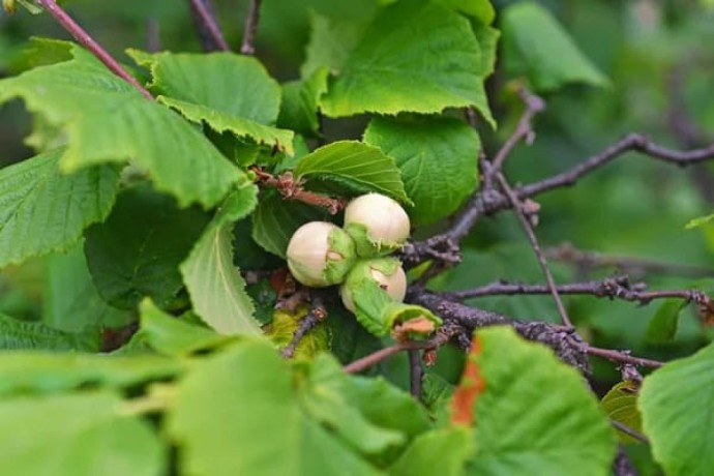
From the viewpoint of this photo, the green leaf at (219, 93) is 40 cm away.
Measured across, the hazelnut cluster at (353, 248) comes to 3 cm.
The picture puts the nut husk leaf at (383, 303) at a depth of 35 cm.
